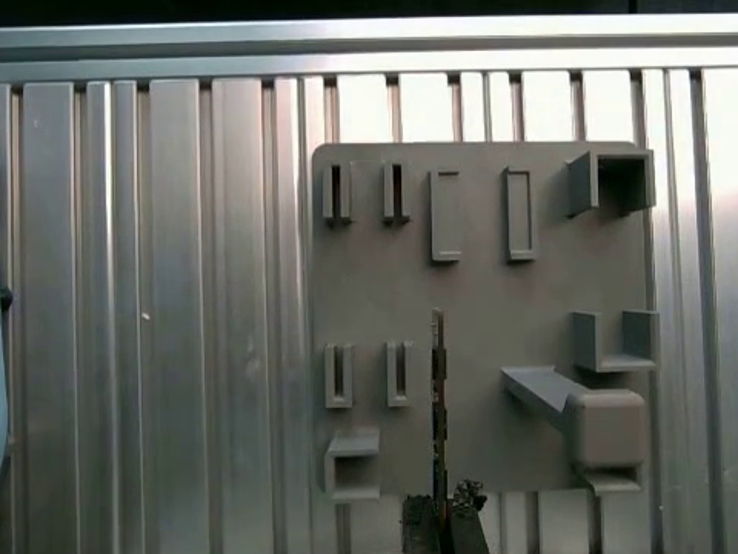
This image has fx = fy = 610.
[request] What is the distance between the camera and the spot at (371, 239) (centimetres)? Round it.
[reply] Roughly 38 centimetres from the viewpoint.
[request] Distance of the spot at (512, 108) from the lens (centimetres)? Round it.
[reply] The depth is 39 centimetres.
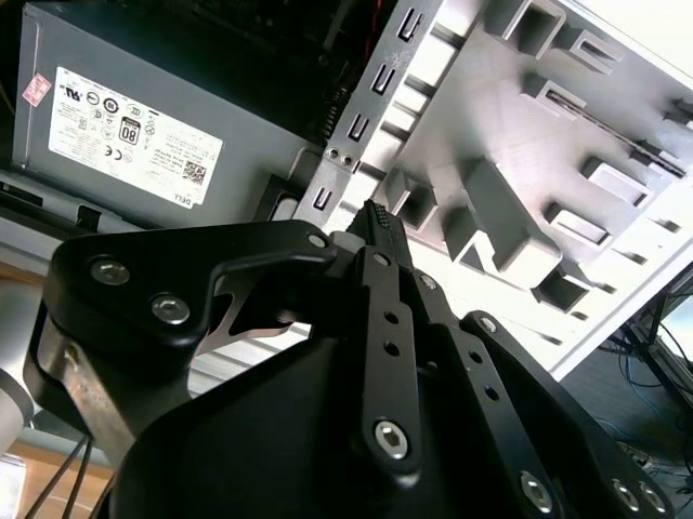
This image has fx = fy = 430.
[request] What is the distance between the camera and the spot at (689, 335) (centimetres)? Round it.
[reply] Roughly 132 centimetres from the viewpoint.
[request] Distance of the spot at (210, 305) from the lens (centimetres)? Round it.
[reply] The depth is 8 centimetres.
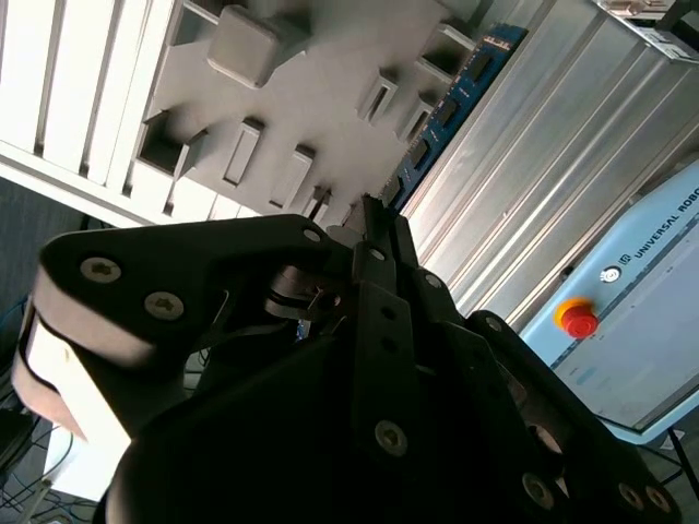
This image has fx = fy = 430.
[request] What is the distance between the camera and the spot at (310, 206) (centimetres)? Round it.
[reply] Roughly 37 centimetres from the viewpoint.
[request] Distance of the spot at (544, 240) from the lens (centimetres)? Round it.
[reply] The depth is 41 centimetres.
